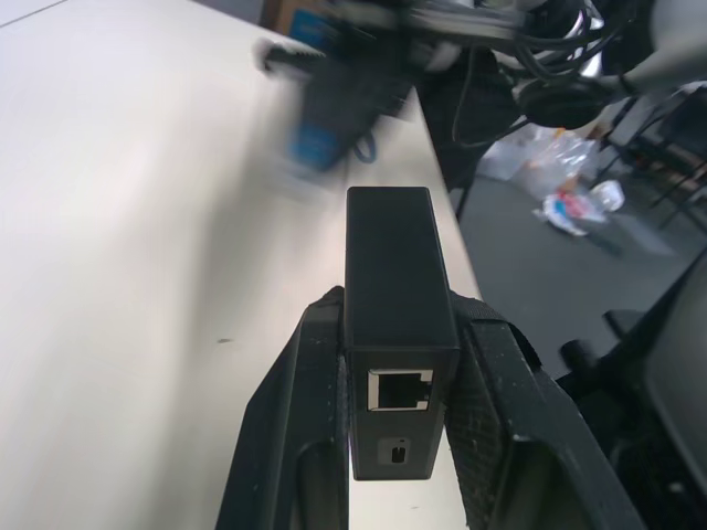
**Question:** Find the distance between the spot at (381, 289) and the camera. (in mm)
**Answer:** 77 mm

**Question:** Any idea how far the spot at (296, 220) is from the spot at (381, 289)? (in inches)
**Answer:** 8.8 in

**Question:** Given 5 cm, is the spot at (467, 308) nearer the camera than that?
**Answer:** No

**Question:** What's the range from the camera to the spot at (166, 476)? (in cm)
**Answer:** 15.5 cm

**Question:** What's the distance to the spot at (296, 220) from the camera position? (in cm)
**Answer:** 29.3 cm

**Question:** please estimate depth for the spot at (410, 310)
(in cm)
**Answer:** 7.4 cm

